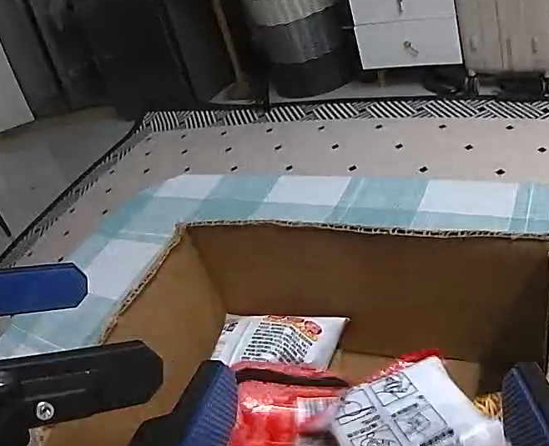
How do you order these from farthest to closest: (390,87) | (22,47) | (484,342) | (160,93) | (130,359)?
(22,47)
(160,93)
(390,87)
(484,342)
(130,359)

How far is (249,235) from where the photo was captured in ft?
0.870

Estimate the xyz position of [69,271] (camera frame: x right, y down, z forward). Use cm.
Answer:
(-8.9, 1.9, 20.7)

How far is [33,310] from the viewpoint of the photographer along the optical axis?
0.197 meters

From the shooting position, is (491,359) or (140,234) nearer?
(491,359)

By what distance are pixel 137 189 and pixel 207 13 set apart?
2.673 ft

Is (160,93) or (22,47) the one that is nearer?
(160,93)

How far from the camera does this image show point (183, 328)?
0.279m

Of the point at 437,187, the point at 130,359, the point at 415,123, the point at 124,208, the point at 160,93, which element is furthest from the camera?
the point at 160,93

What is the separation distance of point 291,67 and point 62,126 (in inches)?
60.86

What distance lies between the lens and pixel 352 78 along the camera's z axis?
1.849 meters

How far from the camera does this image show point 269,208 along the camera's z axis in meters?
0.470

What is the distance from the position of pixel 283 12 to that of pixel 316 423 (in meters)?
1.682

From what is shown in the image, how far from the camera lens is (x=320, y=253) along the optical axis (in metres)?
0.250

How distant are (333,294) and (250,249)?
0.050m

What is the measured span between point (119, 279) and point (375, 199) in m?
0.241

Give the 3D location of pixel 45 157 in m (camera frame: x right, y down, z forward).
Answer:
(-1.154, -0.326, 2.367)

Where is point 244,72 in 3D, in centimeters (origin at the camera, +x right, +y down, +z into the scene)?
(-13.8, -61.8, 205.0)

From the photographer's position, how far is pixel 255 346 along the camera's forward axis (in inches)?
10.16

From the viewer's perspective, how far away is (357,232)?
23.0 centimetres

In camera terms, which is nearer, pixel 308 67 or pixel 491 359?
pixel 491 359

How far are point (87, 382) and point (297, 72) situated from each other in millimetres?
1784

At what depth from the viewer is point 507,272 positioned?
20.6cm
